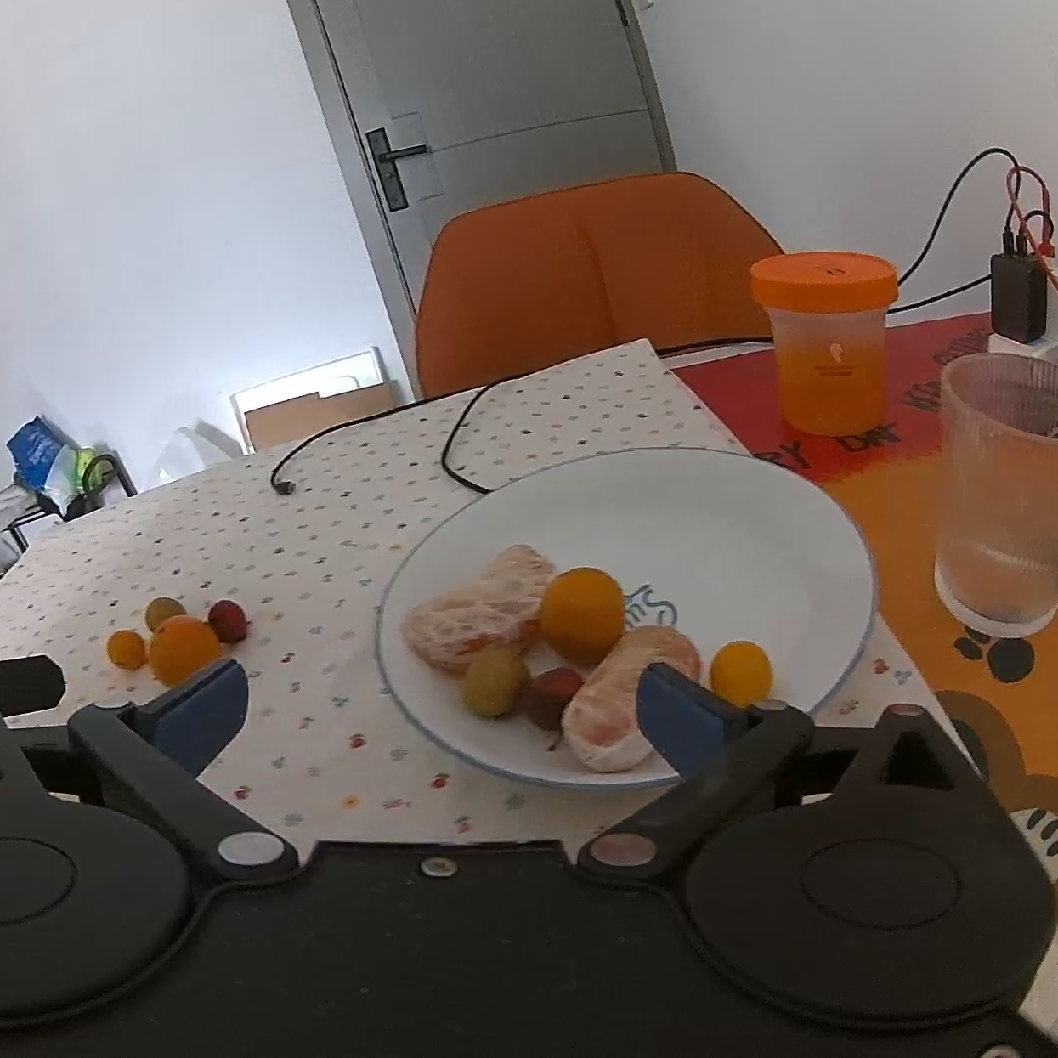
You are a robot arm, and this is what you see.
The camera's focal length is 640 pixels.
Q1. How far is the white plate located at (720, 545) from the yellowish fruit located at (583, 603)? Answer in cm. Answer in a sentence.
A1. Between the white plate located at (720, 545) and the yellowish fruit located at (583, 603), the distance is 8.7 cm.

Q2. If I'm looking through this camera, how far away is the yellowish fruit located at (583, 603)? Answer in cm. Answer in a sentence.
A2. From the viewpoint of this photo, the yellowish fruit located at (583, 603) is 23.4 cm away.

Q3. How wide is the yellowish fruit located at (583, 603) where the fingers would close on it? Answer in cm. Answer in a sentence.
A3. The width across the yellowish fruit located at (583, 603) works out to 3.4 cm.

